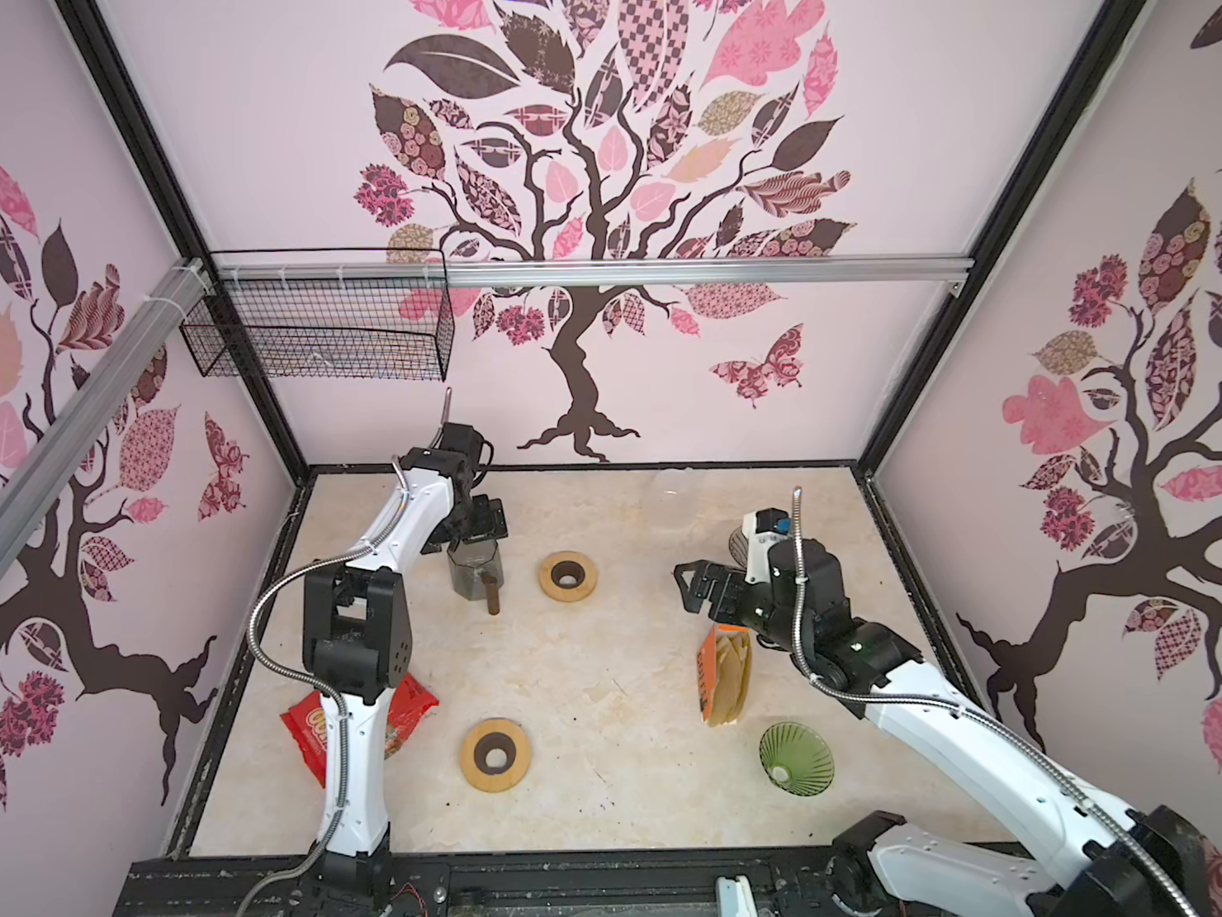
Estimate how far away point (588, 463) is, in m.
1.256
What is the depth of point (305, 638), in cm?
58.4
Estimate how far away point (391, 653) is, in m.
0.585
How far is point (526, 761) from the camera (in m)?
0.842
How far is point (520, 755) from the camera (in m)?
0.851
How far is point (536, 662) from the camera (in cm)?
95.7
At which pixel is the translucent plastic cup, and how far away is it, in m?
(673, 496), 1.153 m
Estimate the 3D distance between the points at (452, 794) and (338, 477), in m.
0.707
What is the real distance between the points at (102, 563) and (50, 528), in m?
0.087
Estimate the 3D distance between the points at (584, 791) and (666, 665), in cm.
23.4
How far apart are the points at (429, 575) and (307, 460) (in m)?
0.418
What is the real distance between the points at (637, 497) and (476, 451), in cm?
43.6
